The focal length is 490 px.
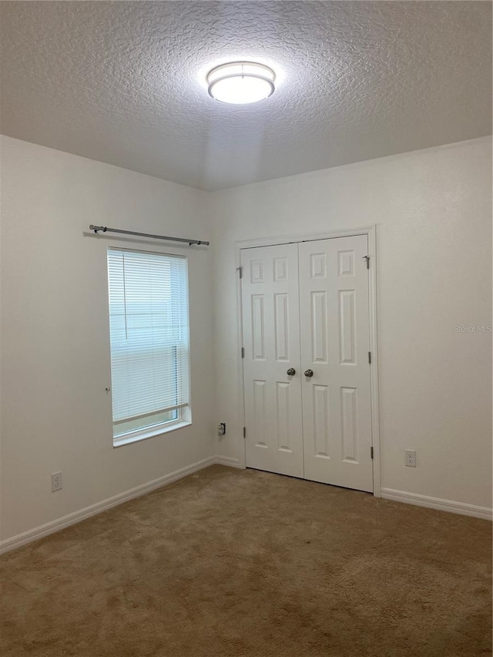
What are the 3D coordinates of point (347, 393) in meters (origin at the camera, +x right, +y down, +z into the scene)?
(0.80, 0.51, 3.88)

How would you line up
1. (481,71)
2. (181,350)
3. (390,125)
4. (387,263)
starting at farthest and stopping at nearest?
(181,350)
(387,263)
(390,125)
(481,71)

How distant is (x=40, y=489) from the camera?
3207 millimetres

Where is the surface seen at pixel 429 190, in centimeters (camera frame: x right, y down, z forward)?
(129, -97, 344)

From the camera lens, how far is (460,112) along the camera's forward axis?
2.80 meters

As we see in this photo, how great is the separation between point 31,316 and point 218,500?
75.6 inches

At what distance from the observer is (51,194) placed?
3273 mm

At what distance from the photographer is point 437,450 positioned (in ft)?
11.4

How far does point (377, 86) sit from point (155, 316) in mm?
2440

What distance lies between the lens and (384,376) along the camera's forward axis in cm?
369

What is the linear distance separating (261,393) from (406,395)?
1295mm

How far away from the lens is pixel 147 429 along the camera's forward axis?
406 cm

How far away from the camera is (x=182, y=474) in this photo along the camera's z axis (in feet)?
14.1

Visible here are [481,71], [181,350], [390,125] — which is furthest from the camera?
[181,350]

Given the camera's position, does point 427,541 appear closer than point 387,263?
Yes

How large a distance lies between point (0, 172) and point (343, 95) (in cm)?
208

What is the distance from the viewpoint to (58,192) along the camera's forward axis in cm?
332

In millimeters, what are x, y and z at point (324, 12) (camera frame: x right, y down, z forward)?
(296, -1195, 1843)

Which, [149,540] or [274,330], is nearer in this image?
[149,540]

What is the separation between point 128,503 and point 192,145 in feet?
8.77

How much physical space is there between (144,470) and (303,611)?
196 centimetres

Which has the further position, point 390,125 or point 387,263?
point 387,263

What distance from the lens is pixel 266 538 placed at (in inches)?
122
